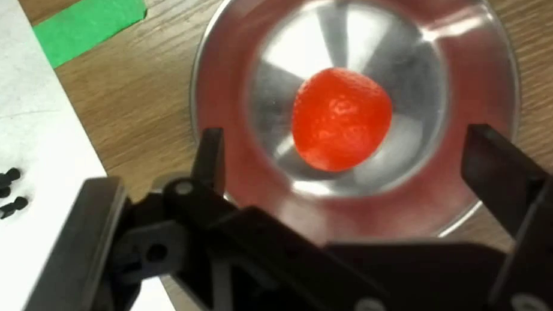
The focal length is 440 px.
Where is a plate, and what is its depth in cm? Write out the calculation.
Position in the image: (411, 53)
Opposite edges: (190, 95), (518, 83)
Apparent size = √((518 − 190)² + (95 − 83)²) = 328 px
Actual size ≈ 14.7 cm
Distance = focal length × actual size / apparent size = 440 × 14.7 / 328 = 19.7 cm
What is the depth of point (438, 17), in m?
0.200
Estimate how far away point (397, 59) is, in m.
0.208
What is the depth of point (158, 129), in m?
0.228
